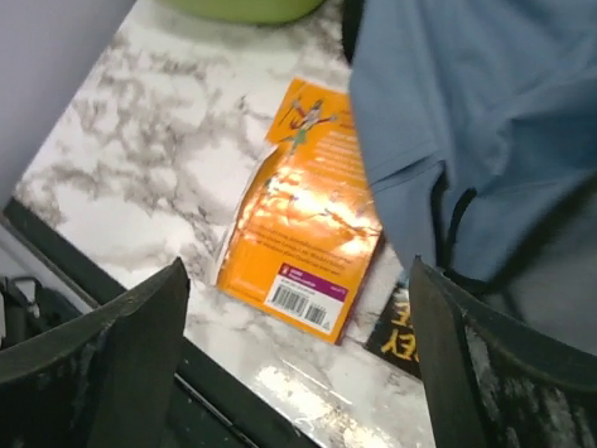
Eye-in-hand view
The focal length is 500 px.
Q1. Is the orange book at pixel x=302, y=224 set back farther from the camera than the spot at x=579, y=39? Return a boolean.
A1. true

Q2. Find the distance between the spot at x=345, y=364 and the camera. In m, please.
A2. approx. 0.370 m

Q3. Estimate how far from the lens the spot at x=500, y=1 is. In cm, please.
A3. approx. 32.3 cm

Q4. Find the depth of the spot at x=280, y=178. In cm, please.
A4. approx. 41.9 cm

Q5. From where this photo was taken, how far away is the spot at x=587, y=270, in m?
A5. approx. 0.295 m

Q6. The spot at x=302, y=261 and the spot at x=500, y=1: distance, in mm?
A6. approx. 234 mm

